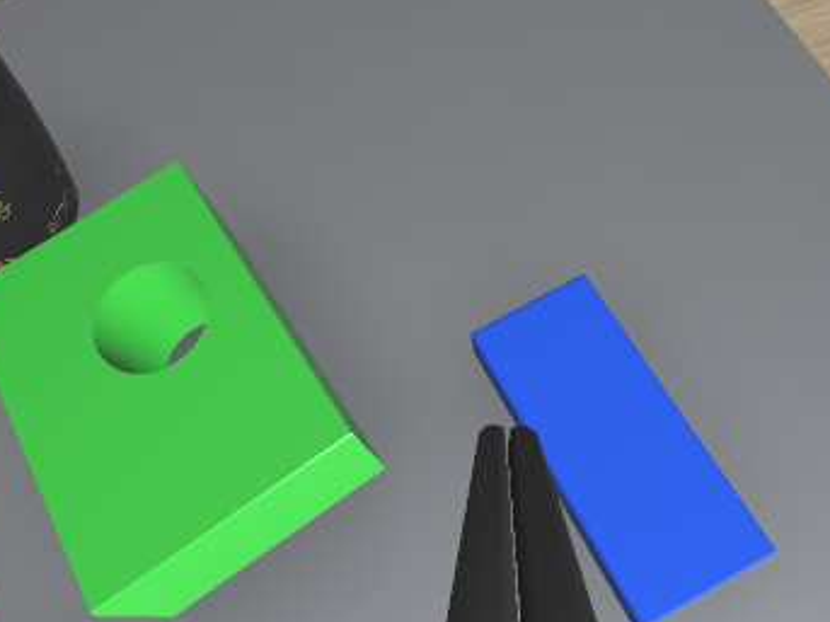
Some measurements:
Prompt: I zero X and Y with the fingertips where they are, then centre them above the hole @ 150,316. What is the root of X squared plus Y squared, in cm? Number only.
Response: 12.0

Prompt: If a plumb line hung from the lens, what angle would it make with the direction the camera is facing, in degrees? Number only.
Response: 24

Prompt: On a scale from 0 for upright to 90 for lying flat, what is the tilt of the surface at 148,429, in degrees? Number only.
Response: 90

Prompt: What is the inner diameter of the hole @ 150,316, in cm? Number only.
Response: 3.6

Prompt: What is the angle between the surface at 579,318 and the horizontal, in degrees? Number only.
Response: 0

